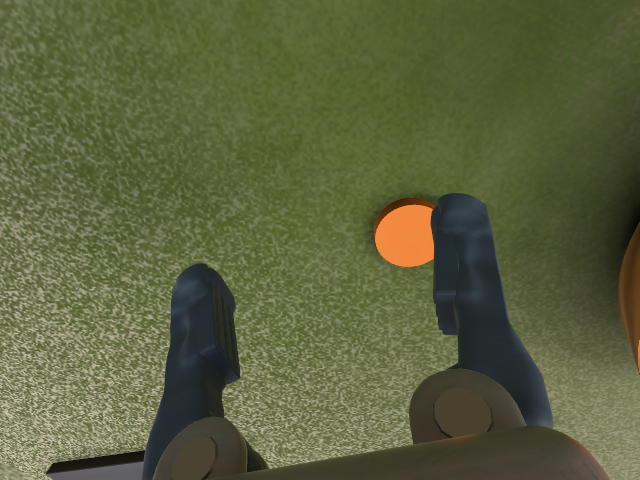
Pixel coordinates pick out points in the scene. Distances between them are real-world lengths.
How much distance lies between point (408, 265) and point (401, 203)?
0.05m

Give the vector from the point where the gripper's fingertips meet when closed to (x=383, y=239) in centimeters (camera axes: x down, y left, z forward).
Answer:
(-0.5, -4.9, 15.7)

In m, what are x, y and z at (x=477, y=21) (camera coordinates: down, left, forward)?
(-0.135, -0.097, 0.216)

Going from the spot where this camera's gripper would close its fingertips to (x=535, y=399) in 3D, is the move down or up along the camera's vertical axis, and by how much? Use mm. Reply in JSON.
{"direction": "down", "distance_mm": 22}

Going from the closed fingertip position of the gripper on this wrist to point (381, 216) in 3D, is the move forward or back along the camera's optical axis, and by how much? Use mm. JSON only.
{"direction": "forward", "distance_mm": 154}

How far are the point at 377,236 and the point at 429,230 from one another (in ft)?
0.13

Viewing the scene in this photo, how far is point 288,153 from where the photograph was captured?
0.27 m

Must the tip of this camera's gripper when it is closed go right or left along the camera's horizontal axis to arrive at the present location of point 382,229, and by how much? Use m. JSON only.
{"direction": "right", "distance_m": 0.048}

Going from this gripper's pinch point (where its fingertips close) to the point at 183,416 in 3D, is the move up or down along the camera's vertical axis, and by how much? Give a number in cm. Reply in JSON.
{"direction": "down", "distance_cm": 3.4}

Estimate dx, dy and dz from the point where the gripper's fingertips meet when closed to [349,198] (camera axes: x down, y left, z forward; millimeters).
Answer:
(-38, -22, 157)

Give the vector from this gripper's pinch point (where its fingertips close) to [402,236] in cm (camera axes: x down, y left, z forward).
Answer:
(-0.8, -6.4, 15.5)

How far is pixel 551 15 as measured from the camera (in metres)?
0.21

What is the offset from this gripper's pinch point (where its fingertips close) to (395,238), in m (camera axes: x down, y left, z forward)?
(-0.006, -0.058, 0.156)

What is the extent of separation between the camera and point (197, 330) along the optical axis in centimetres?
9.9

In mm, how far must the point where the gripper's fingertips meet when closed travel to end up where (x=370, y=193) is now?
164

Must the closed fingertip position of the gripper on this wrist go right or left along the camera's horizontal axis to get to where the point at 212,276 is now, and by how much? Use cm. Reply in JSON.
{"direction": "left", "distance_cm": 3.8}

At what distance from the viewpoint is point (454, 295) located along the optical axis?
82 mm

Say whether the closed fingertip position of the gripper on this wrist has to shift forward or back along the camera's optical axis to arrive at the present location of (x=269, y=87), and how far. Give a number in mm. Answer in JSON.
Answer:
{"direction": "forward", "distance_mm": 120}

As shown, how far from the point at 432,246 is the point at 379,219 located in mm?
48

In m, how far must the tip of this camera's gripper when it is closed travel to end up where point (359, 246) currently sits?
0.18
